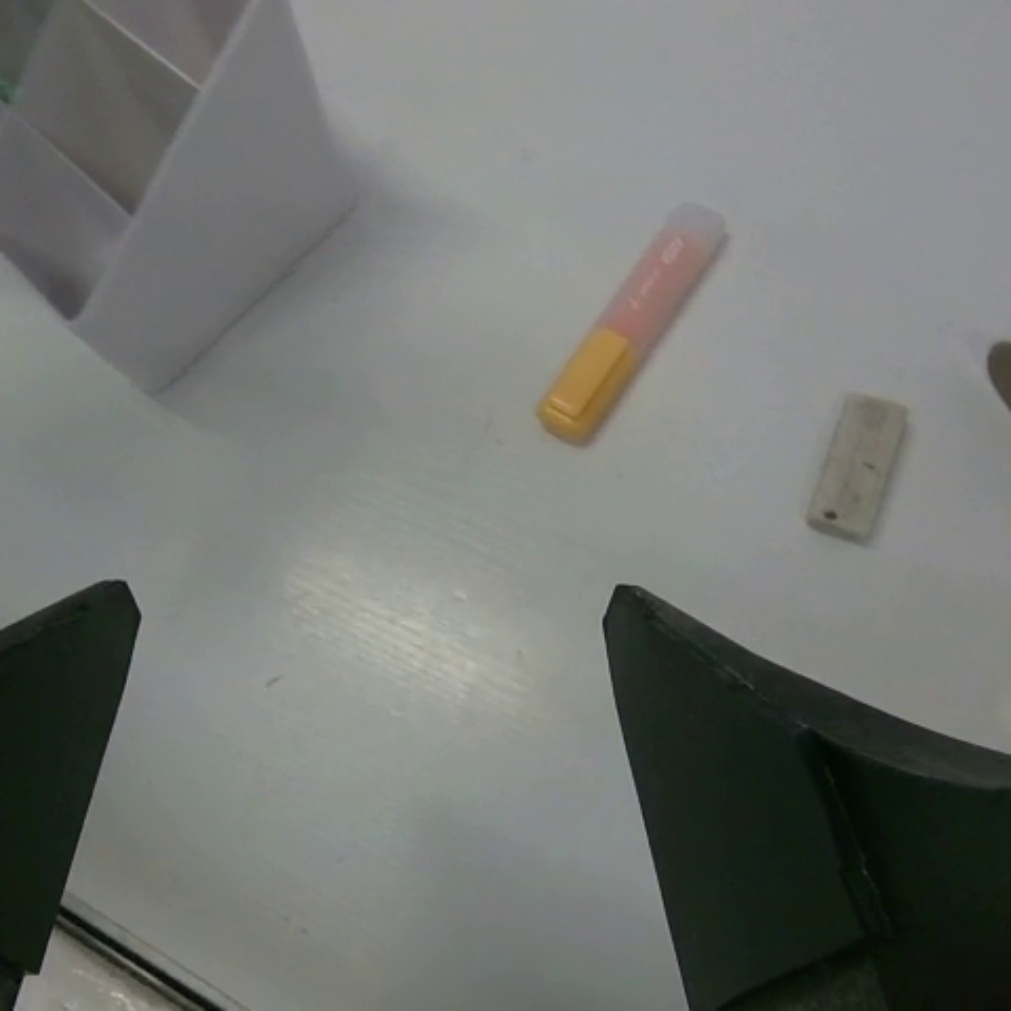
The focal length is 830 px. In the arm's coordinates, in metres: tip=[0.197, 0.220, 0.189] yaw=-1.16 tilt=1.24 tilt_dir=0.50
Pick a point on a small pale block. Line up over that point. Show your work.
Small pale block: pixel (860, 468)
Where the gripper would land: (506, 711)
Error right in the picture: about 0.134 m
Error up in the picture: about 0.083 m
Picture right, in the arm's axes = (cos(yaw), sin(yaw)) = (cos(-1.16), sin(-1.16)) = (0.399, -0.917)
Picture up, in the arm's axes = (-sin(yaw), cos(yaw)) = (0.917, 0.399)
Move = error right * picture right + error up * picture up = 0.134 * (0.399, -0.917) + 0.083 * (0.917, 0.399) = (0.130, -0.090) m
New position = tip + move = (0.197, 0.220) + (0.130, -0.090) = (0.327, 0.130) m
Distance to move = sqrt(0.130^2 + (-0.090)^2) = 0.158 m
Lined up before the move (within 0.02 m)? 0.158 >= 0.02, so no
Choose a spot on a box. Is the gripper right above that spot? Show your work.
Box: pixel (232, 232)
Where the gripper would land: (506, 711)
Error right in the picture: about -0.103 m
Error up in the picture: about 0.199 m
Picture right, in the arm's axes = (cos(yaw), sin(yaw)) = (cos(-1.16), sin(-1.16)) = (0.399, -0.917)
Picture up, in the arm's axes = (-sin(yaw), cos(yaw)) = (0.917, 0.399)
Move = error right * picture right + error up * picture up = -0.103 * (0.399, -0.917) + 0.199 * (0.917, 0.399) = (0.141, 0.174) m
New position = tip + move = (0.197, 0.220) + (0.141, 0.174) = (0.338, 0.394) m
Distance to move = sqrt(0.141^2 + 0.174^2) = 0.224 m
Lined up (within 0.02 m)? 0.224 >= 0.02, so no
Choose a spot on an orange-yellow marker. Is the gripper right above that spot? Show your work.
Orange-yellow marker: pixel (632, 327)
Where the gripper would land: (506, 711)
Error right in the picture: about 0.059 m
Error up in the picture: about 0.151 m
Picture right, in the arm's axes = (cos(yaw), sin(yaw)) = (cos(-1.16), sin(-1.16)) = (0.399, -0.917)
Picture up, in the arm's axes = (-sin(yaw), cos(yaw)) = (0.917, 0.399)
Move = error right * picture right + error up * picture up = 0.059 * (0.399, -0.917) + 0.151 * (0.917, 0.399) = (0.162, 0.006) m
New position = tip + move = (0.197, 0.220) + (0.162, 0.006) = (0.359, 0.226) m
Distance to move = sqrt(0.162^2 + 0.006^2) = 0.162 m
Lined up (within 0.02 m)? 0.162 >= 0.02, so no
